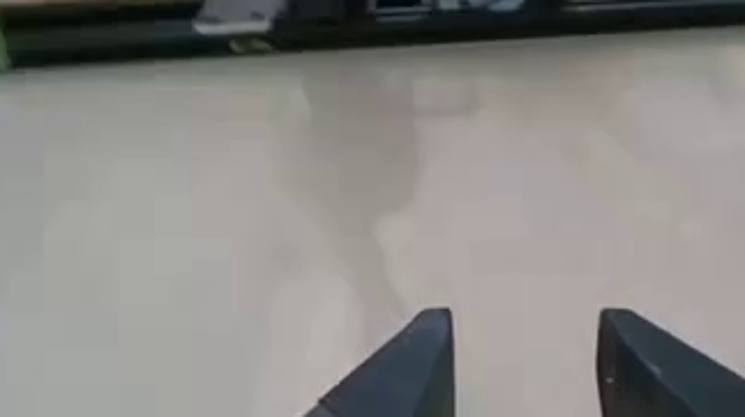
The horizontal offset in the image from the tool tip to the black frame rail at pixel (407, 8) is 0.04 m left.
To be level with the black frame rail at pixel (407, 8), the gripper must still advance 0.41 m.
